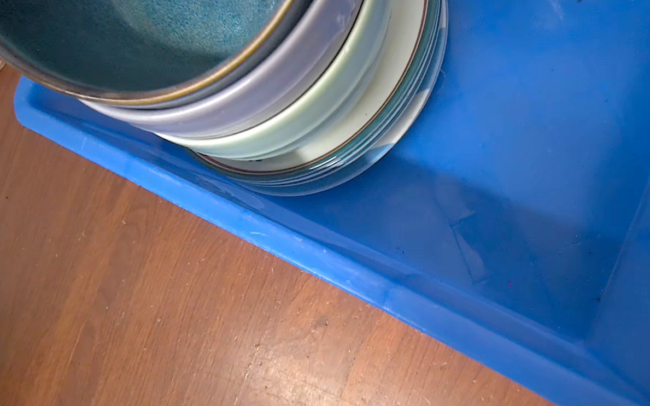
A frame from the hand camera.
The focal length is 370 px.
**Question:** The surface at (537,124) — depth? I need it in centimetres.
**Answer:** 20.9 centimetres

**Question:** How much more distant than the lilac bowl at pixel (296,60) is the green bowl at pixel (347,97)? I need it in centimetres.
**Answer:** 3.3 centimetres

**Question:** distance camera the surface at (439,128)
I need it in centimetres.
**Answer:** 23.3 centimetres

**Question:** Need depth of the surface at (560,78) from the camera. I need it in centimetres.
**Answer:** 20.8 centimetres

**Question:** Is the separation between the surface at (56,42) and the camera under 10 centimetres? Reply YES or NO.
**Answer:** NO

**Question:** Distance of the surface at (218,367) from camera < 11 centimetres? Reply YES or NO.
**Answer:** NO

